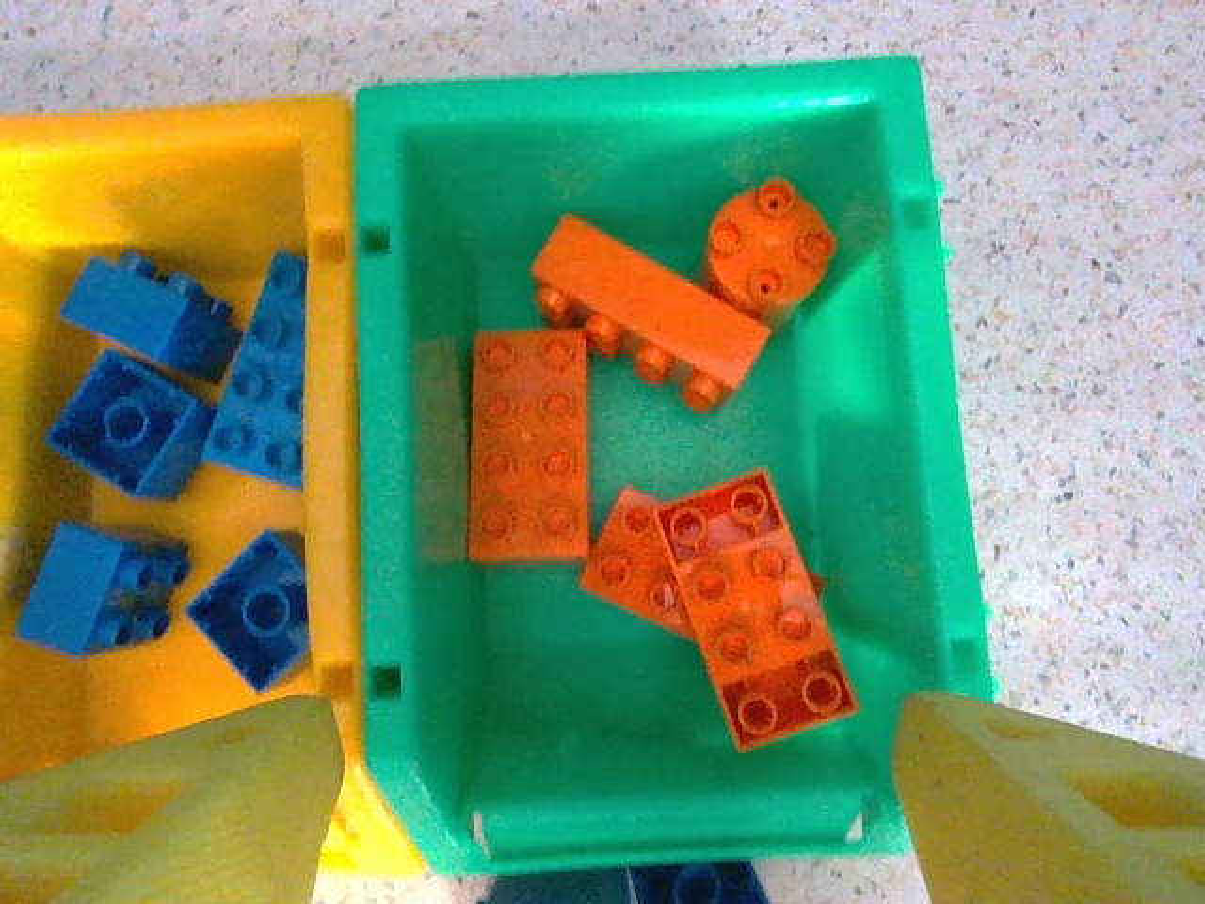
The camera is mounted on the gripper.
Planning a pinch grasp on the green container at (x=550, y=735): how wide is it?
about 11.8 cm
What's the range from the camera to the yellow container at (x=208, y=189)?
about 17.4 cm
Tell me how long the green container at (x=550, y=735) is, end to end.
about 18.1 cm
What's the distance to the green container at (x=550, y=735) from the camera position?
about 21.2 cm
